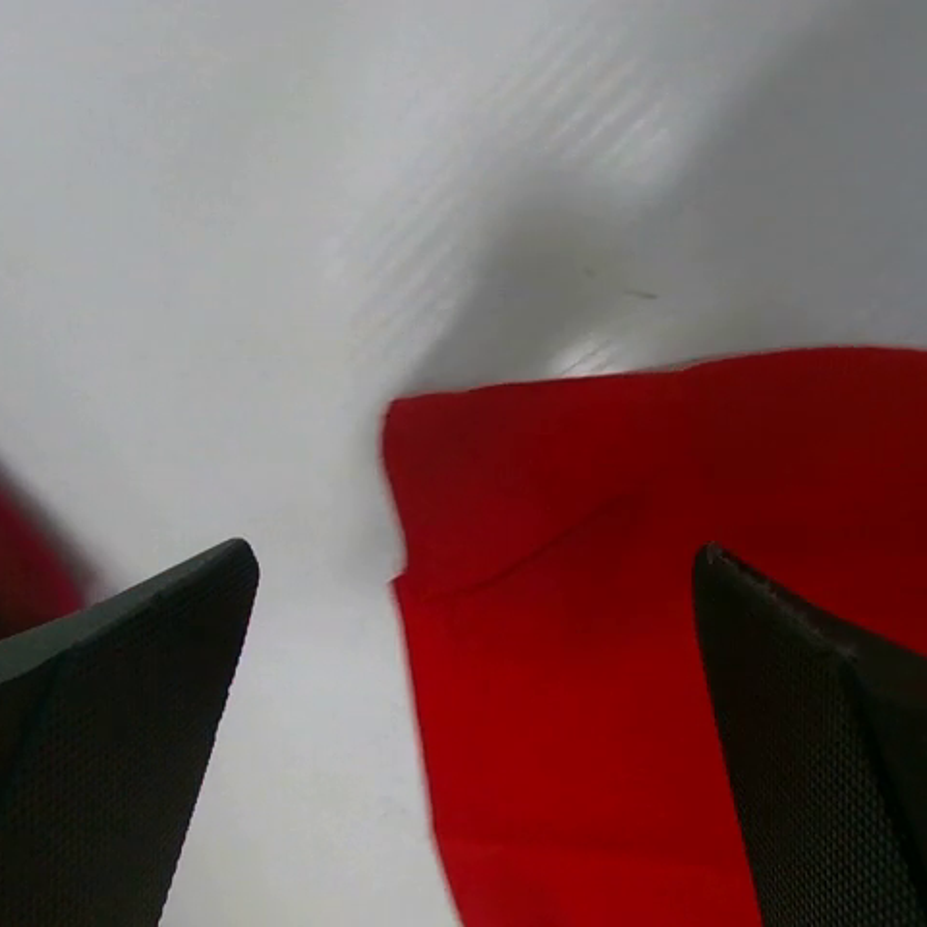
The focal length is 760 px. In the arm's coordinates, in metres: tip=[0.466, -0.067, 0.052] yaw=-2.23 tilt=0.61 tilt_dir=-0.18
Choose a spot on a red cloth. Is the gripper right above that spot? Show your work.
Red cloth: at (926, 493)
Where the gripper would land: (521, 490)
Error right in the image ~ 0.085 m
Error up in the image ~ 0.011 m
Image right, in the arm's axes = (cos(yaw), sin(yaw)) = (cos(-2.23), sin(-2.23)) = (-0.612, -0.790)
Image up, in the arm's axes = (-sin(yaw), cos(yaw)) = (0.790, -0.612)
Move = error right * image right + error up * image up = 0.085 * (-0.612, -0.790) + 0.011 * (0.790, -0.612) = (-0.043, -0.074) m
New position = tip + move = (0.466, -0.067) + (-0.043, -0.074) = (0.423, -0.141) m
Distance to move = sqrt((-0.043)**2 + (-0.074)**2) = 0.086 m
Lined up (within 0.02 m)? 0.086 >= 0.02, so no
